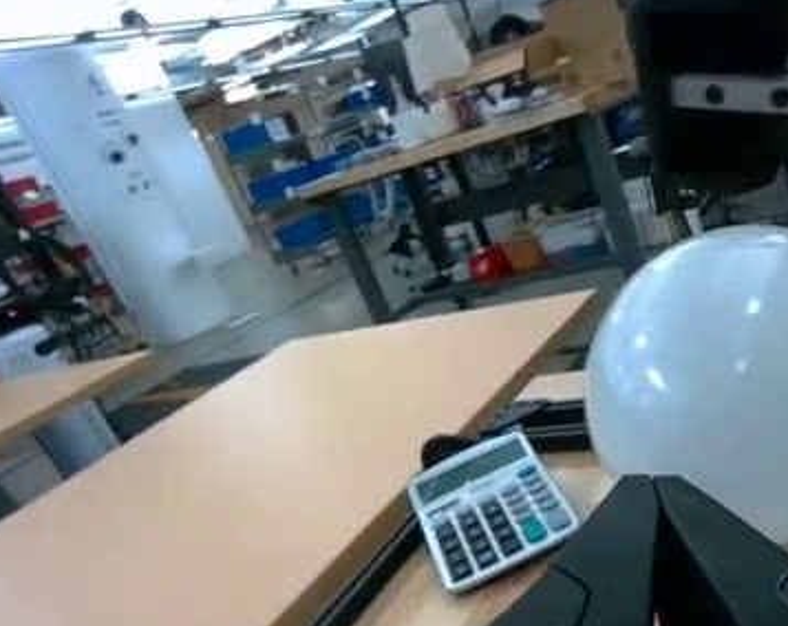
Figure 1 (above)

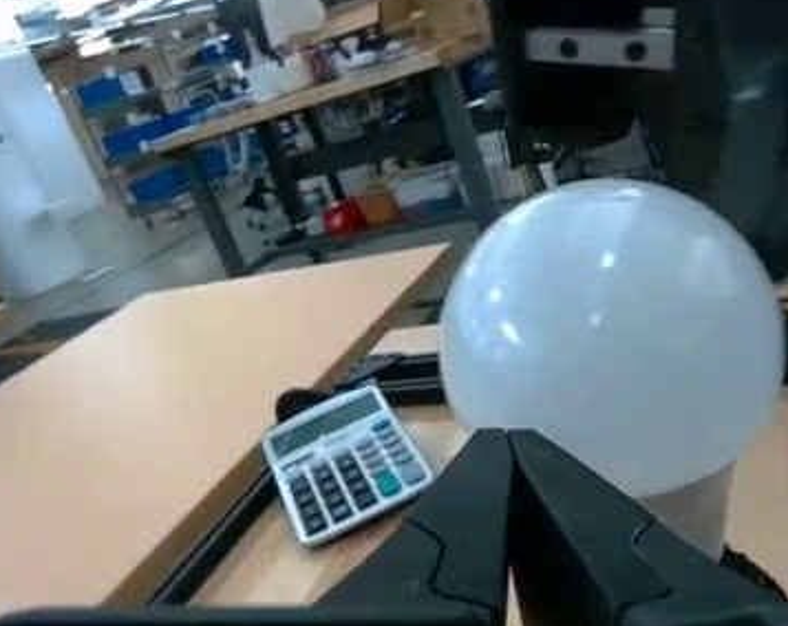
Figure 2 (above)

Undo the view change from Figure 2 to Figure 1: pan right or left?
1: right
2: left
1
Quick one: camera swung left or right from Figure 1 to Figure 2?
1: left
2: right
2
